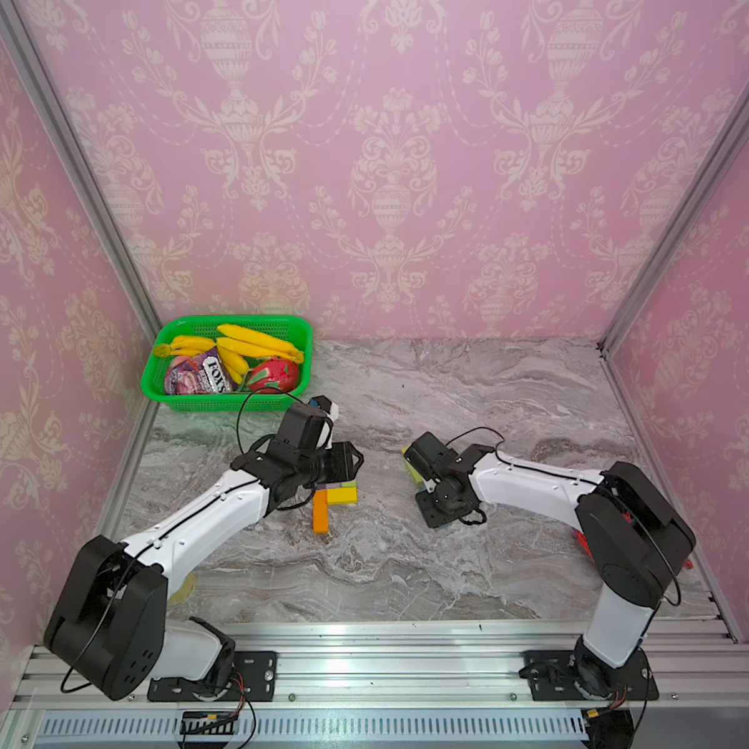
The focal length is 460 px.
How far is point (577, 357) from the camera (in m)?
1.21
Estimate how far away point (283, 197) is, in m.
0.94
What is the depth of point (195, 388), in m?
1.07
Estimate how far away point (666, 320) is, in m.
1.04
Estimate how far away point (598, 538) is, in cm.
48.6
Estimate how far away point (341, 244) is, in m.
1.03
